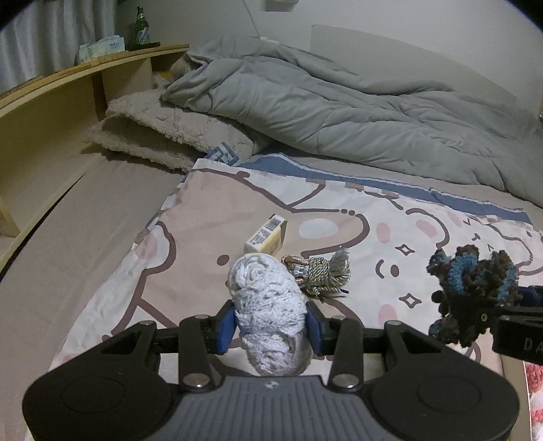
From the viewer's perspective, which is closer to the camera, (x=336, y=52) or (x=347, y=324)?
(x=347, y=324)

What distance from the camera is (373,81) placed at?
2.444ft

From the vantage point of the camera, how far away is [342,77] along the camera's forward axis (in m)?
0.724

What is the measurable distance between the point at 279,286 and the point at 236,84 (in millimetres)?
567

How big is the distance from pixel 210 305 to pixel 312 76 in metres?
0.804

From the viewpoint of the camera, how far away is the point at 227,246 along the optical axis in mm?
384

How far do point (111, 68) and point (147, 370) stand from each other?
109.4cm

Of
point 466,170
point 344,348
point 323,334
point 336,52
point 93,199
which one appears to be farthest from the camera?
point 336,52

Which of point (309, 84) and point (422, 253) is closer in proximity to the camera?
point (422, 253)

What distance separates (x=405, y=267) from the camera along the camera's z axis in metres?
0.353

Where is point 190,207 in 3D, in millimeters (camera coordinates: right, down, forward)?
(-139, -70, 414)

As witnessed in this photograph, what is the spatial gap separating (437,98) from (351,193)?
743 mm

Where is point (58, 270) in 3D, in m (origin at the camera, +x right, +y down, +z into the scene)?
(-0.367, 0.037, 0.321)

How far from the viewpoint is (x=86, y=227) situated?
0.400m

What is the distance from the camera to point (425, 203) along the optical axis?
0.457m

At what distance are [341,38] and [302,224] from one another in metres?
0.954

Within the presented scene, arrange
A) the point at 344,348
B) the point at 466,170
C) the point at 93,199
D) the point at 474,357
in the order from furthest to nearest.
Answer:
the point at 466,170
the point at 93,199
the point at 474,357
the point at 344,348

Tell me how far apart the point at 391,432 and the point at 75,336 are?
0.328 meters

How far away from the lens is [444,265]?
0.157 m

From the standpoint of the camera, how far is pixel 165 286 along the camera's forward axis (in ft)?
1.040

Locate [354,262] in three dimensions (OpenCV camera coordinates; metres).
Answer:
(0.123, 0.020, 0.364)

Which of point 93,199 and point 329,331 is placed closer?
point 329,331

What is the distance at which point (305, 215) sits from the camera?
1.416 feet
